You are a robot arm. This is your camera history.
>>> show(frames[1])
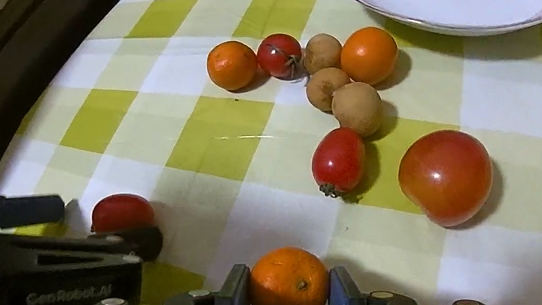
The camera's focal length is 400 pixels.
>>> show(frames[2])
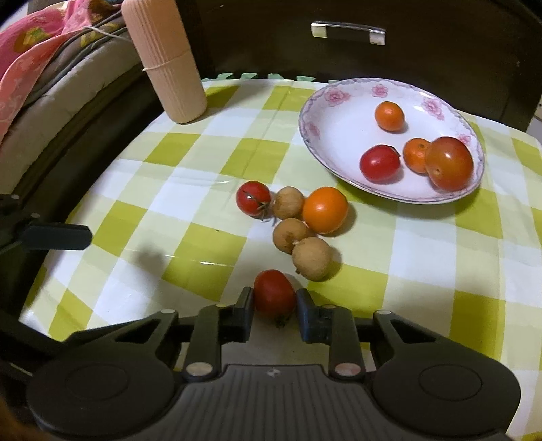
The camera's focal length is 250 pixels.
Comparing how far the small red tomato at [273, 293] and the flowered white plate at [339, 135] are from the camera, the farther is the flowered white plate.
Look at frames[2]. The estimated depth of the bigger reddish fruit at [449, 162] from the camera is 14.5 cm.
